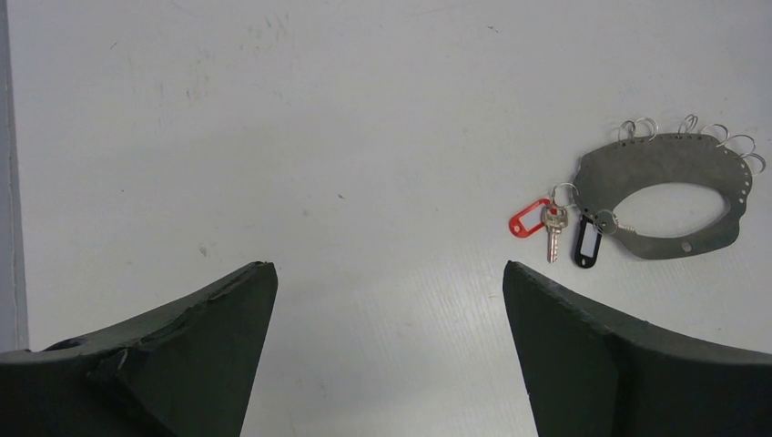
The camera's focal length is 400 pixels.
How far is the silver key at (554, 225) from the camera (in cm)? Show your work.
True size ~ 5.3 cm
Endpoints: (554, 203), (554, 261)
Size in pixels = 261 - 203 = 58 px
Depth = focal length * true size / size in pixels = 400 * 5.3 / 58 = 36.6 cm
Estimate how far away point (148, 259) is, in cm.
36.4
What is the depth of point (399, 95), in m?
0.390
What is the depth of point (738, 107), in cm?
37.5
